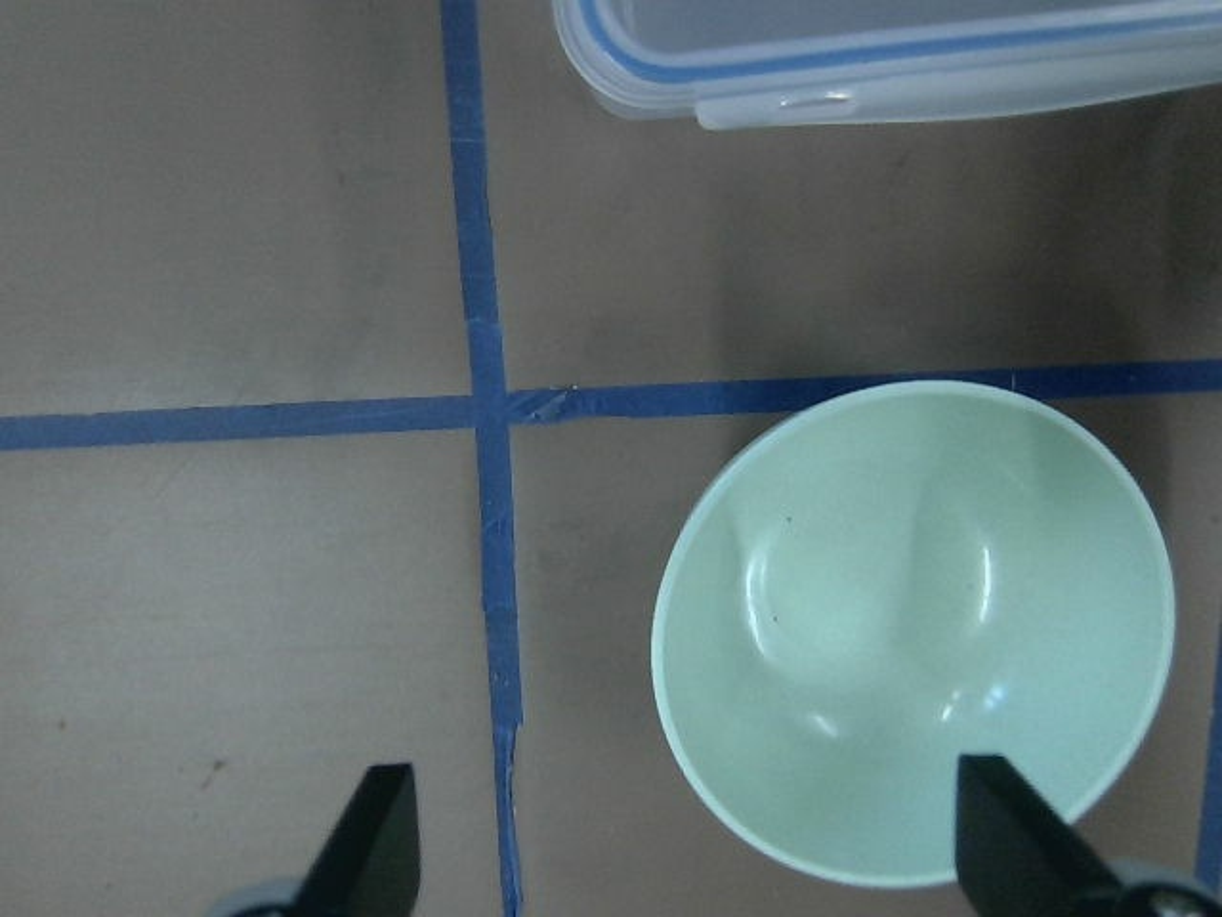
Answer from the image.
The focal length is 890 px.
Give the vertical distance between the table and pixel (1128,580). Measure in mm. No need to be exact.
46
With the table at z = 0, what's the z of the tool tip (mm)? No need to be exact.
118
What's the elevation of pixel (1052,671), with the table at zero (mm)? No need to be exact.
30
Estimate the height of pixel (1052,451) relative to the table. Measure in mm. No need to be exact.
43
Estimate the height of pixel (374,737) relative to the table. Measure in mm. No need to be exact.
0
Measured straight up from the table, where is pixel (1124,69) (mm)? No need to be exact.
71
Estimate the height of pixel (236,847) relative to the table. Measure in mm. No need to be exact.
0
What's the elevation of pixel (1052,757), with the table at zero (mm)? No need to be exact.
42
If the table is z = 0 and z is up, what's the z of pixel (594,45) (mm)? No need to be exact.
73
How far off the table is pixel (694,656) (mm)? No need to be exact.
31
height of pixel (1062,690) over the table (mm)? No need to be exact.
35
